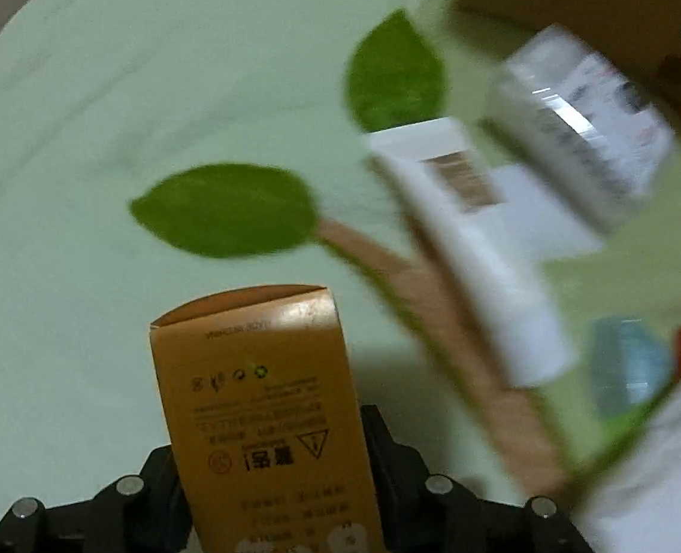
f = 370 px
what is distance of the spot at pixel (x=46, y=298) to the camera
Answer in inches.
6.2 inches
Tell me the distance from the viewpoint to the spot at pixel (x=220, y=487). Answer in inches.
2.8 inches
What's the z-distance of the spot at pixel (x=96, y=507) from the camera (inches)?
2.2 inches
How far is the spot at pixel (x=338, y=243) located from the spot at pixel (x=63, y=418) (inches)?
6.6 inches
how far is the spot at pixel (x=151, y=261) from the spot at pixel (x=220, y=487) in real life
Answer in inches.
4.4 inches
